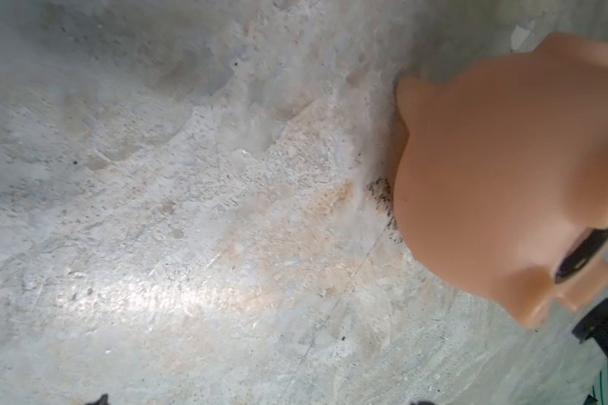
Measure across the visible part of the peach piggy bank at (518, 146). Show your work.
Real size ≈ 12.3 cm
Endpoints: (470, 67), (605, 288)
Size in pixels = √((605 - 470)² + (288 - 67)²) = 259 px
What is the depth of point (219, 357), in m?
0.198
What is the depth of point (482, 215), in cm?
15.2
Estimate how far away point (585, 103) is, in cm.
13.2
